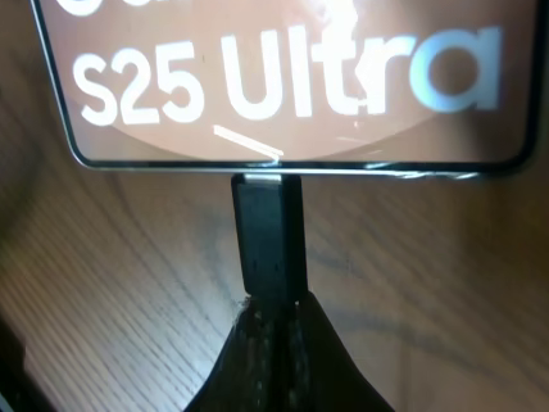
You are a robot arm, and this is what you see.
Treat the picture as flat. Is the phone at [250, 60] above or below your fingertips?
Above.
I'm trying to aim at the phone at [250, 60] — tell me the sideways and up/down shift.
Left: 0.2 cm, up: 6.1 cm.
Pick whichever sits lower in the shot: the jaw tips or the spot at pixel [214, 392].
The spot at pixel [214, 392].
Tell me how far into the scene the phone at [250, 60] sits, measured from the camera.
6.5 cm.
